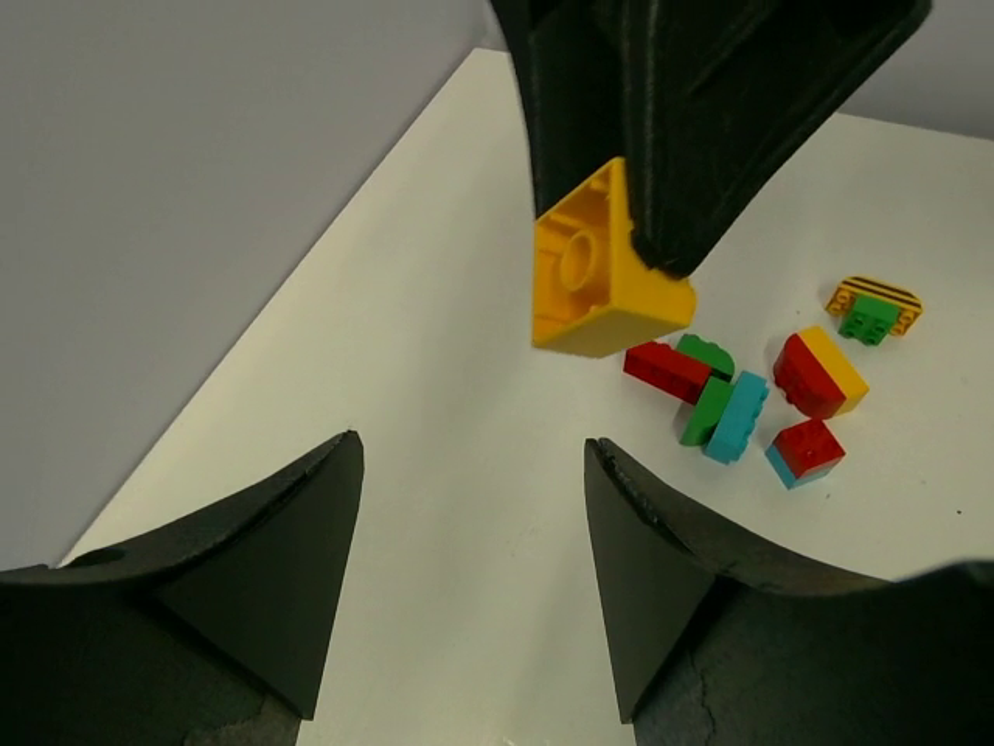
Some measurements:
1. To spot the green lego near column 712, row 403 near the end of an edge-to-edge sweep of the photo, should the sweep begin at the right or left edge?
Left
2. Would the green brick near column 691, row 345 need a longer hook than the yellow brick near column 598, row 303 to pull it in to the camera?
Yes
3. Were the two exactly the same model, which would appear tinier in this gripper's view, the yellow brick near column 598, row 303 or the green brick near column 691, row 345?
The green brick
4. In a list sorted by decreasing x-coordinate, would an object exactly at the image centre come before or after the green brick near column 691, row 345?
After
